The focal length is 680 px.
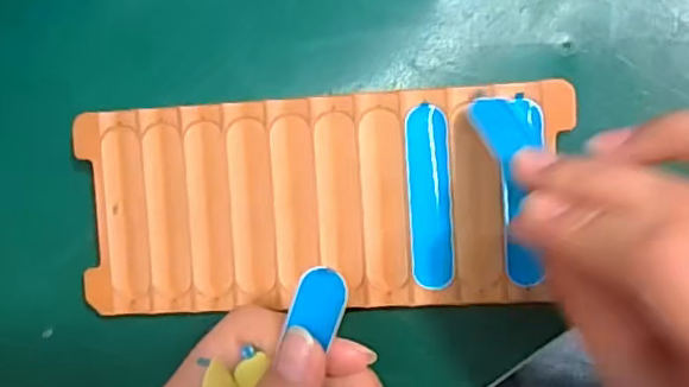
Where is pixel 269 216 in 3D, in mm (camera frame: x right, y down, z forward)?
(-27, 8, 247)

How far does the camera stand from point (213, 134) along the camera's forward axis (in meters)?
0.247

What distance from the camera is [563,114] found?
9.01 inches

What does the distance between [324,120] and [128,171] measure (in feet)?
0.247

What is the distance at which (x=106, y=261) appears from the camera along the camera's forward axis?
0.833 feet

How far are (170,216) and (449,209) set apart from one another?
10.1 centimetres

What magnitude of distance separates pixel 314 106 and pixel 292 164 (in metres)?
0.022

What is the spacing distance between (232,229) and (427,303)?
75 millimetres

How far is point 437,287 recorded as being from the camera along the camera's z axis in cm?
23.8

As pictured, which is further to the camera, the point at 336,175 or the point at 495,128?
the point at 336,175

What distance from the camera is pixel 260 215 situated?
0.247m

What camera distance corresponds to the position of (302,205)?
24.4cm

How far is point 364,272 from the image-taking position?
24.2 cm

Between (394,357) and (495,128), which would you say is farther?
(394,357)

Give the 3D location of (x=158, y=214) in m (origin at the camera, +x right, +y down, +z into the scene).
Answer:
(-0.068, 0.008, 0.251)

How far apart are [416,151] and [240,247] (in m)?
0.072

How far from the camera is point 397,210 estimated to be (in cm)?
23.9

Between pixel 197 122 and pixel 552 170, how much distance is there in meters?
0.127

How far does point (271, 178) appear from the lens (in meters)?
0.246

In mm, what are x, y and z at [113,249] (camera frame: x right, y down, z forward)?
(-86, 21, 254)

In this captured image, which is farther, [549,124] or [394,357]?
[394,357]
